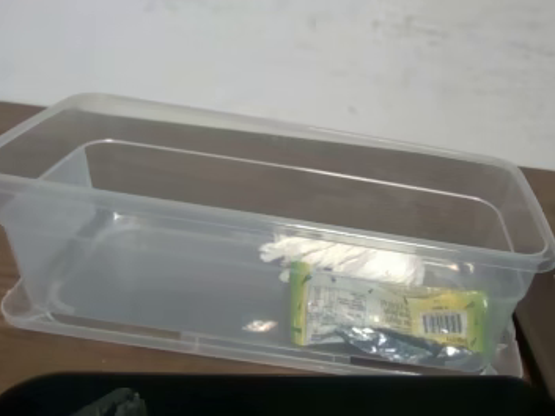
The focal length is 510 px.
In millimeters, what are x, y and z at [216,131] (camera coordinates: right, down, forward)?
(-42, -55, 387)

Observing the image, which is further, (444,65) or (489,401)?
(444,65)

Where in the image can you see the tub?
(147,198)

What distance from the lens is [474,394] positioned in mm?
260

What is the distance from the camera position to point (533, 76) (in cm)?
54.1

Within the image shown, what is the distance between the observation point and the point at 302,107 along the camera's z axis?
0.597 metres

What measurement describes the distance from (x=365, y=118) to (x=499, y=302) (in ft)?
1.184

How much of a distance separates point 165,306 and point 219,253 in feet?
0.197

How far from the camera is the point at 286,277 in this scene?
28.6cm

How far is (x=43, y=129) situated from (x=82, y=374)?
17.0 cm

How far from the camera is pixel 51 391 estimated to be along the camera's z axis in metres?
0.256

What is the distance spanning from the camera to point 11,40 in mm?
610

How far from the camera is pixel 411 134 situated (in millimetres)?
594

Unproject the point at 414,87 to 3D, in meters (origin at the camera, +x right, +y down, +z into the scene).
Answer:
(0.155, -0.137, 0.567)

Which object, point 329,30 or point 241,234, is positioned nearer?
point 241,234

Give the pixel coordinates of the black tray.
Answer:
(335, 410)

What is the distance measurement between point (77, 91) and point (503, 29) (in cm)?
47.8

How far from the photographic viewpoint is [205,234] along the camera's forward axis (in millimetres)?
275

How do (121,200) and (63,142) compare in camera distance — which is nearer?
(121,200)
